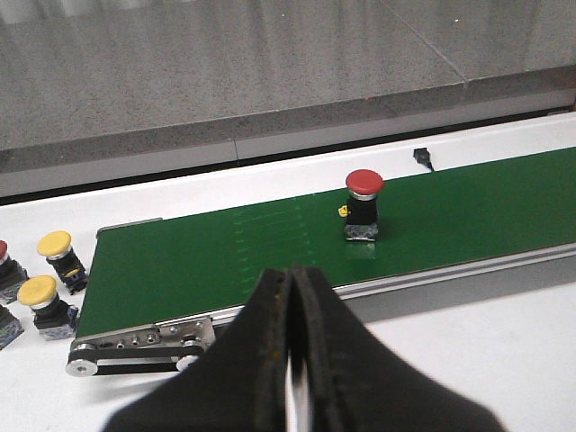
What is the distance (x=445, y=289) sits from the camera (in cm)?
50.9

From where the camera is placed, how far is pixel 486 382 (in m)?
0.424

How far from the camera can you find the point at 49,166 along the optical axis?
67.4 cm

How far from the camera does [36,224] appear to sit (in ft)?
2.155

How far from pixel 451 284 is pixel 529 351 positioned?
0.101 meters

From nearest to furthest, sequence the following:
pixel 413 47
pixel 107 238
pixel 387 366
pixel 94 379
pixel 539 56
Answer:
pixel 387 366, pixel 94 379, pixel 107 238, pixel 539 56, pixel 413 47

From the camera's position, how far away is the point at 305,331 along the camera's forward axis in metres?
0.092

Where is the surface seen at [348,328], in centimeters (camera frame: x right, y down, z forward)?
(1.1, 2.5, 8.4)

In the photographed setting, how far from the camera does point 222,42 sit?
894 mm

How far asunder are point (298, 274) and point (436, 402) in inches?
2.07

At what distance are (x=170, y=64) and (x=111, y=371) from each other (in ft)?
1.913

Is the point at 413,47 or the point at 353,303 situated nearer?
the point at 353,303

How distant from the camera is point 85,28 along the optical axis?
103.0cm

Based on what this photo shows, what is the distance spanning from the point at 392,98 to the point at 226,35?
0.421 metres

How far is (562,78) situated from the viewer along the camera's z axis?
2.330ft

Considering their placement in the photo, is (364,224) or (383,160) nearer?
(364,224)

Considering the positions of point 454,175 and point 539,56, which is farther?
point 539,56

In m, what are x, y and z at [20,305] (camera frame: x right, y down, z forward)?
(-0.328, 0.134, 0.543)

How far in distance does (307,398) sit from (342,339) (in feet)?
0.047

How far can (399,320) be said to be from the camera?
1.586 feet

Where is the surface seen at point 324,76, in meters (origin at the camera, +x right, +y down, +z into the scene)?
(0.060, -0.201, 0.740)

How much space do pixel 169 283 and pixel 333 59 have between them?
20.08 inches

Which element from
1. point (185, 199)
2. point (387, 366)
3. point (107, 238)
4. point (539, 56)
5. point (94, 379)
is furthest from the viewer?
point (539, 56)
